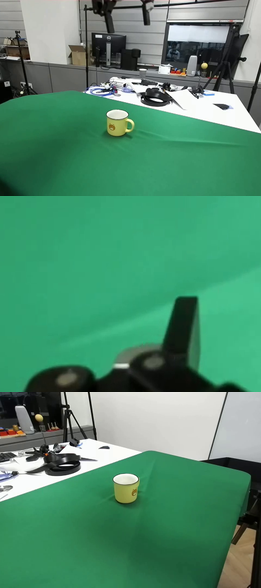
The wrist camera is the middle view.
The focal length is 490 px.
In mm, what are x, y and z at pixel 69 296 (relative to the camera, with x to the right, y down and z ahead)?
(-79, 2, 698)

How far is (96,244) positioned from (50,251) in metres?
0.07

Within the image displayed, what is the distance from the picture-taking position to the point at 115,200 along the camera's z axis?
60.2 cm

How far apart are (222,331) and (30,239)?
10.91 inches

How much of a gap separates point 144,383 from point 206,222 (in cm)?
47.7

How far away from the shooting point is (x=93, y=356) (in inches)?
28.99

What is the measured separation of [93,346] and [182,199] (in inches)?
10.47

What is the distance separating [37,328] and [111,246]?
18.7 cm

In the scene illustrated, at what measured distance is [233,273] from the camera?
58.8 cm

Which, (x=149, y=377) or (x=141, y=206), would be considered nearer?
(x=149, y=377)

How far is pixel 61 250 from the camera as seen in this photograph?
66.7 centimetres

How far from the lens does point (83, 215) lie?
2.062 feet

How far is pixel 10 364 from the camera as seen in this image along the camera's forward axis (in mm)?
801

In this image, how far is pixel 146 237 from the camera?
610mm

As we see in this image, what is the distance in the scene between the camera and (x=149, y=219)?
596 millimetres

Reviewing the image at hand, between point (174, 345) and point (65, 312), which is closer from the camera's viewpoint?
point (174, 345)

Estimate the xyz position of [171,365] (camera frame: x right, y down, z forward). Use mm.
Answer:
(10, 17, 117)

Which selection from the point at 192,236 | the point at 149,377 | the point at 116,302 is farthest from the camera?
the point at 116,302

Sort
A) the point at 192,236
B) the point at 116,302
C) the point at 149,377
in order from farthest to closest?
the point at 116,302
the point at 192,236
the point at 149,377

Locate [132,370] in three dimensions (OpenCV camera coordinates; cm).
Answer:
(0.1, 1.7, 11.6)

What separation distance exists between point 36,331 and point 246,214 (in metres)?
0.36

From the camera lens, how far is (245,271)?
0.58 meters

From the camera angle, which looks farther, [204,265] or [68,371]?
[204,265]
